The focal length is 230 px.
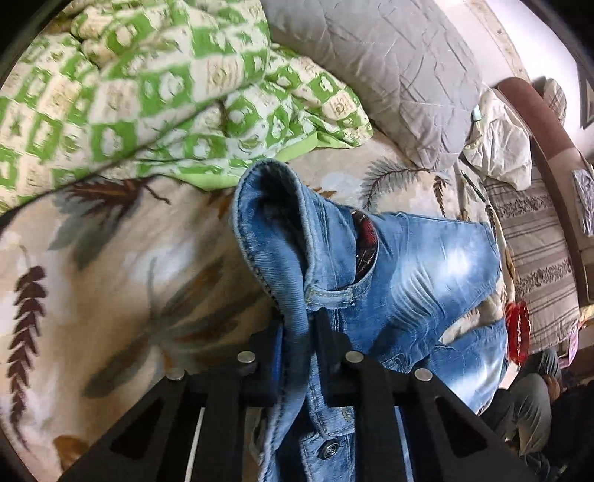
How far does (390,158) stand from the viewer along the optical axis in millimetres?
364

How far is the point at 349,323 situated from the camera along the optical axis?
6.67 inches

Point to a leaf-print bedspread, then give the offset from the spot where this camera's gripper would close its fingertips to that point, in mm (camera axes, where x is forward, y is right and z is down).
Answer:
(111, 281), offset (11, -151, -12)

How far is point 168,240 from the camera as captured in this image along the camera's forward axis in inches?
6.82

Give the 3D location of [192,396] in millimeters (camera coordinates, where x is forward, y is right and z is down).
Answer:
(61, -35, 48)

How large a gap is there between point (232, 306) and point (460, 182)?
0.66 meters

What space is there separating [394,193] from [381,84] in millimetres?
176

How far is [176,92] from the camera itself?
0.13 m

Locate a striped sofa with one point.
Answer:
[538,241]

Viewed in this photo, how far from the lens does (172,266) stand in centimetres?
16.8

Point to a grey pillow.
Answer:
(389, 66)

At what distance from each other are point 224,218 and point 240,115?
0.347 feet

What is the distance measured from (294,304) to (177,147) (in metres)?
0.19

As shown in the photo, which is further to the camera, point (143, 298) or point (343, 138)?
point (343, 138)

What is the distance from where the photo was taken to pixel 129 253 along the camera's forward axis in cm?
15.5

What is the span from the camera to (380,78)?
23.8cm

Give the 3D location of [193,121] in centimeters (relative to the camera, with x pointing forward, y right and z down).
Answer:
(18.0, -10.0, -13.1)

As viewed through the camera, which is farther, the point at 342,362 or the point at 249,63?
the point at 249,63

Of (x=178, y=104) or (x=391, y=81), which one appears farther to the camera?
(x=391, y=81)

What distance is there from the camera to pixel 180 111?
0.467ft
